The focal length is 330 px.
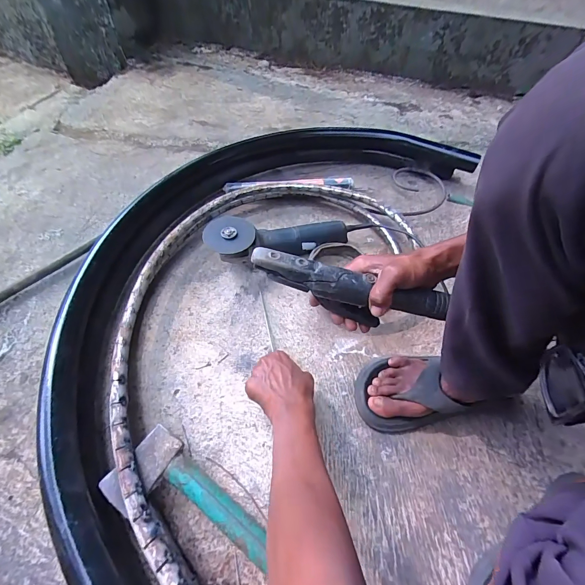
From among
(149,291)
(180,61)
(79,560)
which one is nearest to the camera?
(79,560)

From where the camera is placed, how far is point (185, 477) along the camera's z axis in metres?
0.428

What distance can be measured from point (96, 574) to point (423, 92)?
145.5cm

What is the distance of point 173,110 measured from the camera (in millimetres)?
1011

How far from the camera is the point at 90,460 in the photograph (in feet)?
1.416

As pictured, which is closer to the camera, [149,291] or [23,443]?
[23,443]

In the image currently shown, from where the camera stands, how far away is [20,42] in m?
1.700

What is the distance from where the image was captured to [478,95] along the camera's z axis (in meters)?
1.143

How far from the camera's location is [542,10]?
3.342 feet

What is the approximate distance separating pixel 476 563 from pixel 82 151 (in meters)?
1.182

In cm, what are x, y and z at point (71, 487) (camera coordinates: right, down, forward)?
(-24.8, 21.7, 37.6)

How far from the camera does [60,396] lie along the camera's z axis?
43.1cm

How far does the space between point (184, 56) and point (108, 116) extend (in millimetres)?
482

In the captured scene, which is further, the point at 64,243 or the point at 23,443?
the point at 64,243

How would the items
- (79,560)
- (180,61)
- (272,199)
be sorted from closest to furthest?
1. (79,560)
2. (272,199)
3. (180,61)

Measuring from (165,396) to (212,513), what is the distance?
0.186 m

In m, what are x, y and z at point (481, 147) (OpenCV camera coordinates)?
(0.549, -0.426, 0.958)

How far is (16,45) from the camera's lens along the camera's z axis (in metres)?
1.736

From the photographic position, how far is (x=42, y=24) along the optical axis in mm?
1517

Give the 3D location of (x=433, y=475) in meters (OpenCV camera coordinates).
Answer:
(0.196, 0.253, 0.493)

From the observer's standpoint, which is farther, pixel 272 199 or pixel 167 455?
pixel 272 199

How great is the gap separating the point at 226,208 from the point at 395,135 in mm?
464

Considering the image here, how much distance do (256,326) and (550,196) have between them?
1.569 feet
